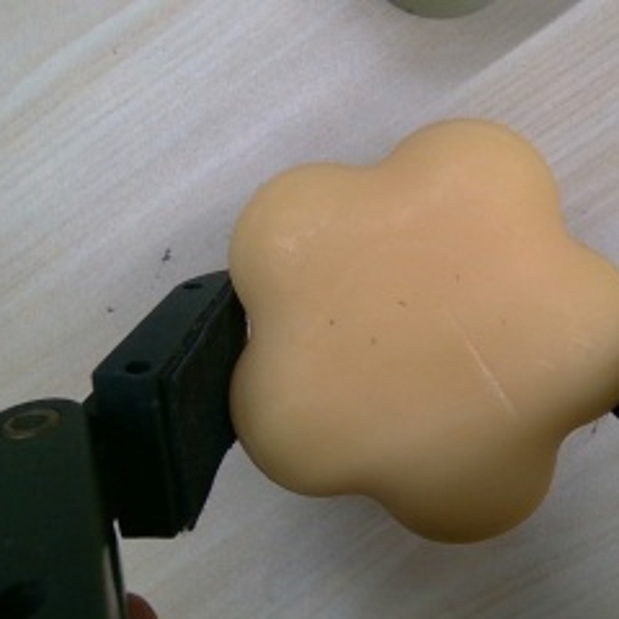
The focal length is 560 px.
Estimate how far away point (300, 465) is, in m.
0.078
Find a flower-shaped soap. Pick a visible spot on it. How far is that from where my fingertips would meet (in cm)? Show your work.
Where the fingertips would meet: pixel (442, 319), depth ≈ 11.2 cm
Flower-shaped soap: pixel (447, 341), depth ≈ 7.8 cm
Forward = object depth − fingertip depth = 7.8 − 11.2 = -3.4 cm
Right of the fingertips ≈ -0.2 cm
Down from the fingertips ≈ 0.2 cm
Total distance = √(forward² + right² + down²) = √((-3.4)² + (-0.2)² + 0.2²) = 3.4 cm
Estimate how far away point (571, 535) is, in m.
0.139
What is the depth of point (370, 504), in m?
0.139
